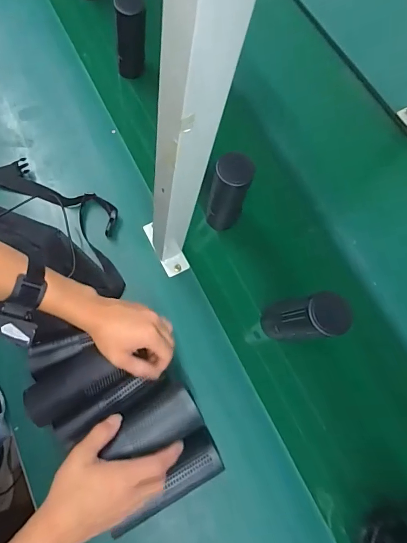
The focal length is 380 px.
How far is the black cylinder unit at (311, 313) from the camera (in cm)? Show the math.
Endpoints: (259, 322), (352, 314)
Real size ≈ 12.9 cm
Size in pixels = √((352 - 259)² + (322 - 314)²) = 93 px
Depth = focal length · real size / size in pixels = 380 · 12.9 / 93 = 52.7 cm
